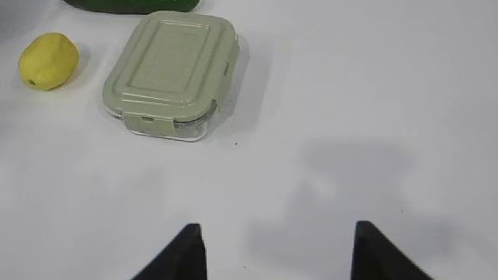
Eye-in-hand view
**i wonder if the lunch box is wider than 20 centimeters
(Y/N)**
N

